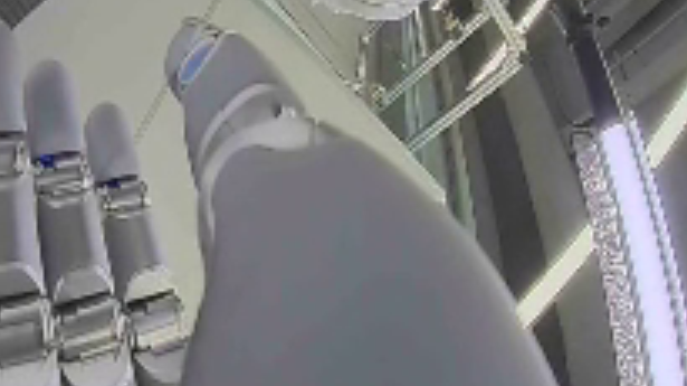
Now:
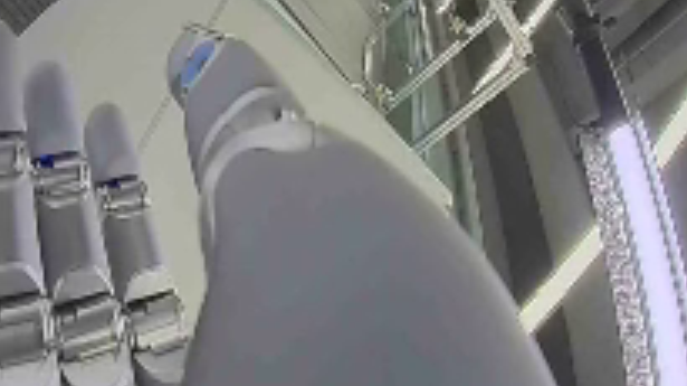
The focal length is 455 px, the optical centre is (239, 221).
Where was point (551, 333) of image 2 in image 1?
[546, 333]
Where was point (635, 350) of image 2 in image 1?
[627, 351]
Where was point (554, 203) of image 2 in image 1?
[548, 201]
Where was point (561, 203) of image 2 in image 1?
[554, 201]
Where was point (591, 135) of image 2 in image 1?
[584, 135]
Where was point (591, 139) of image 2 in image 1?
[584, 138]
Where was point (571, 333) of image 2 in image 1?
[564, 333]
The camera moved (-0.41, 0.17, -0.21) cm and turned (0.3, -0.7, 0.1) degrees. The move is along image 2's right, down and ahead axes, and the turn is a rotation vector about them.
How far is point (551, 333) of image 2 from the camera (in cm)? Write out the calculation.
In image 1: (546, 333)
Lens distortion: too large to triangulate
Depth by eye ≈ 224.6 cm
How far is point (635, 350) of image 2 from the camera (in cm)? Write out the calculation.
In image 1: (627, 351)
Lens distortion: too large to triangulate
Depth by eye ≈ 47.5 cm
